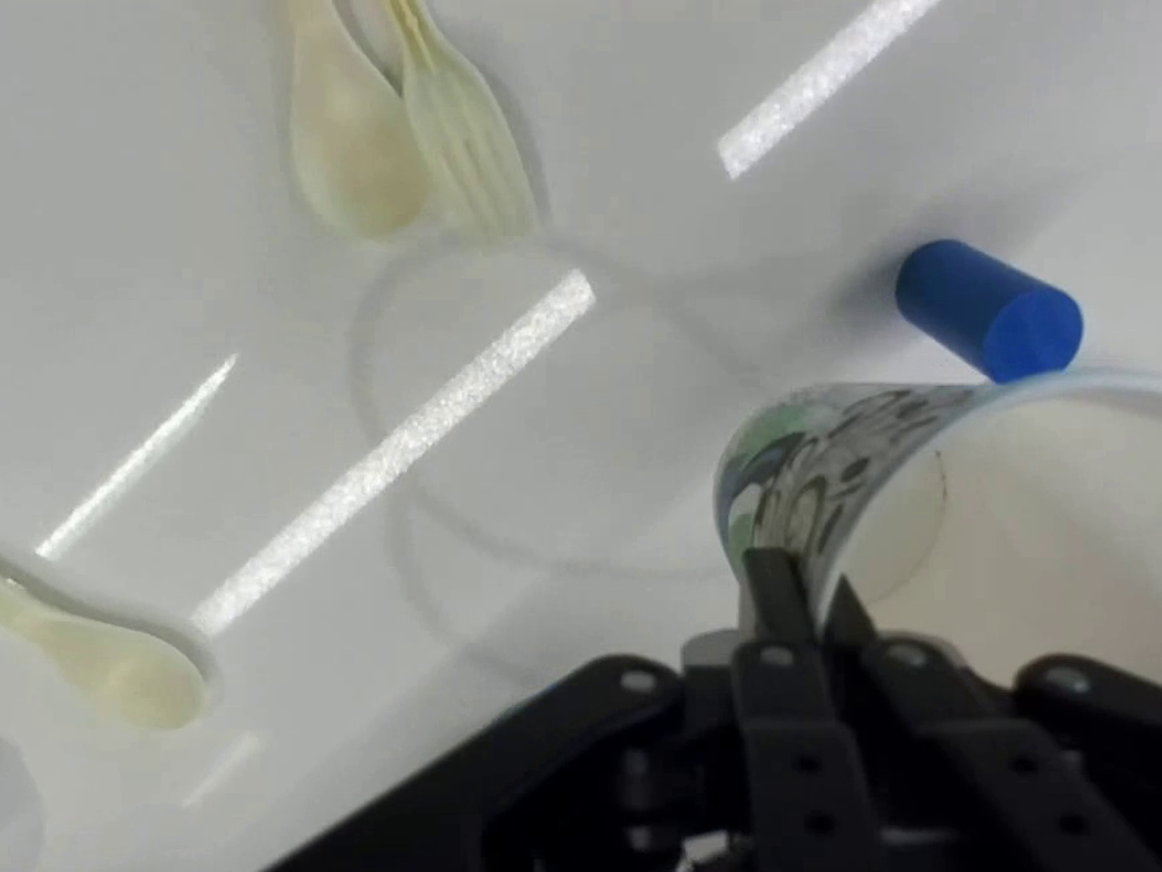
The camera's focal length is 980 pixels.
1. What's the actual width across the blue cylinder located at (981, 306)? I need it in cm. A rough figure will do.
Approx. 3 centimeters
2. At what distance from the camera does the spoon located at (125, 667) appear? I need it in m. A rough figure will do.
Approx. 0.33 meters
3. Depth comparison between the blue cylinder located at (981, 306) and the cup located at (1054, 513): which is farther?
The blue cylinder
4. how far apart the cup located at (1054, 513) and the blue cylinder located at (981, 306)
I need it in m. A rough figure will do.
Approx. 0.09 meters
